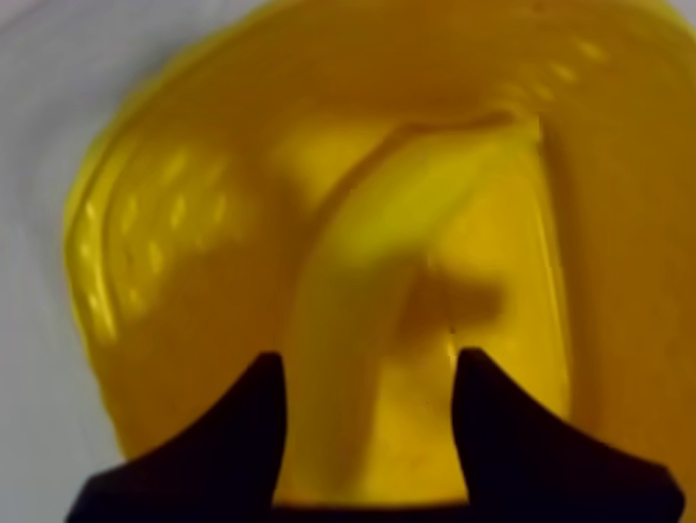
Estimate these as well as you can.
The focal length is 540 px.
Of the two, the spot at pixel (452, 267) and the spot at pixel (22, 25), the one nearest the camera is the spot at pixel (452, 267).
The image puts the spot at pixel (68, 145) at a depth of 26.2cm.
In this image, the depth of the spot at pixel (514, 341) is roughly 22.1cm.
